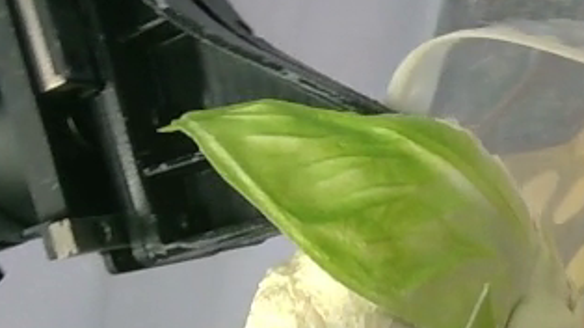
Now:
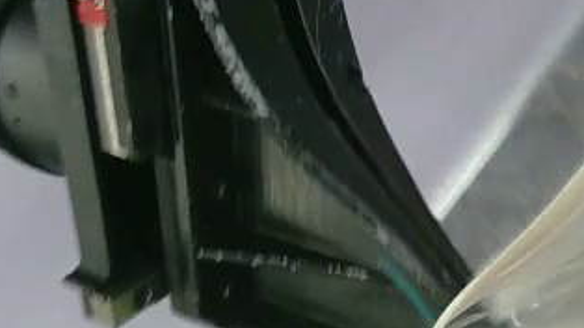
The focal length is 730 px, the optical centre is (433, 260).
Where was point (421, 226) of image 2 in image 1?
moved
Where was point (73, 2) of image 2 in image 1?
moved
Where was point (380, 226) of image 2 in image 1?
moved
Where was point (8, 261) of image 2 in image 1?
out of view
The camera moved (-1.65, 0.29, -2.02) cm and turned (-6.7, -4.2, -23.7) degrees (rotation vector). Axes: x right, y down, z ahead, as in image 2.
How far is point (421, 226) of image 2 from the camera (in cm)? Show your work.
Match in image 1: it moved, so can't triangulate
Estimated depth ~ 18.4 cm
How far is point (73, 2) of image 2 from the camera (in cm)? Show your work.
Match in image 1: it moved, so can't triangulate
Estimated depth ~ 16.2 cm
